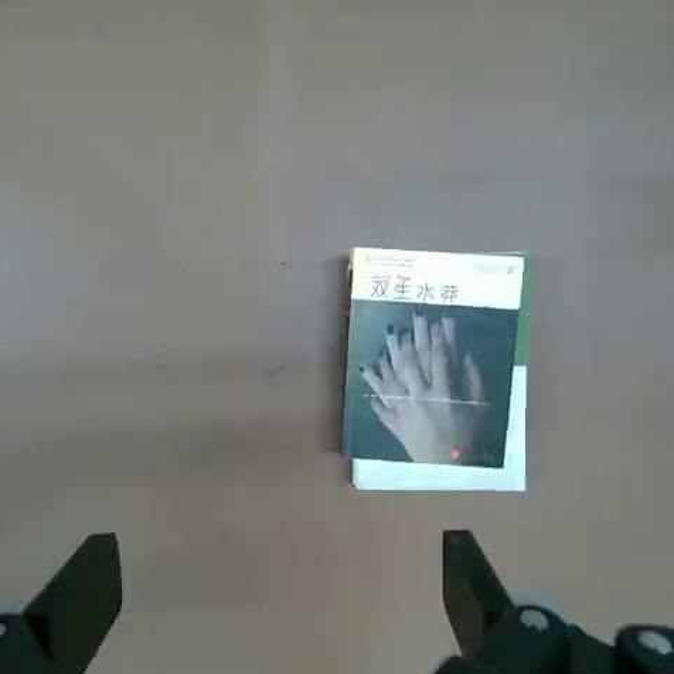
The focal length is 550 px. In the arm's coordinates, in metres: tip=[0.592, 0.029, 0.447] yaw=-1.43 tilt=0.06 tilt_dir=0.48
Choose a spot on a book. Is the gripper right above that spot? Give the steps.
Book: at (438, 319)
Where the gripper would land: (317, 366)
Gap right in the image ≈ 0.118 m
Gap up in the image ≈ 0.052 m
Image right, in the arm's axes = (cos(yaw), sin(yaw)) = (cos(-1.43), sin(-1.43)) = (0.140, -0.990)
Image up, in the arm's axes = (-sin(yaw), cos(yaw)) = (0.990, 0.140)
Move = gap right · image right + gap up · image up = 0.118 · (0.140, -0.990) + 0.052 · (0.990, 0.140) = (0.068, -0.110) m
New position = tip + move = (0.592, 0.029) + (0.068, -0.110) = (0.660, -0.081) m
Distance to move = √(0.068² + (-0.110)²) = 0.129 m
Lined up (within 0.02 m)? 0.129 ≥ 0.02, so no
